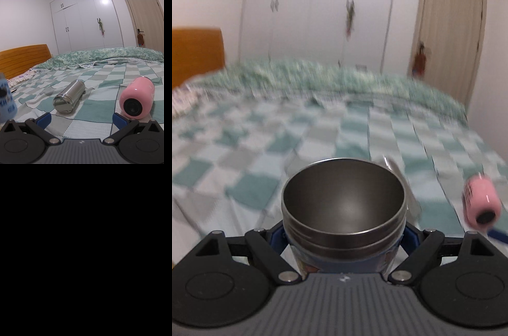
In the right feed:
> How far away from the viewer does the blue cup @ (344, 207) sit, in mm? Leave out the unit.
141
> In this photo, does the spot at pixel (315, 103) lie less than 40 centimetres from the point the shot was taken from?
no
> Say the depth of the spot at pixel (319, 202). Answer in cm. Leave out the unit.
13.8
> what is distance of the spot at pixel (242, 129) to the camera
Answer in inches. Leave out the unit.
23.7
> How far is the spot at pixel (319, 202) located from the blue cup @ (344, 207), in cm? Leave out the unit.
1.9
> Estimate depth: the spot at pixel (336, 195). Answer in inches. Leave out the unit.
5.6
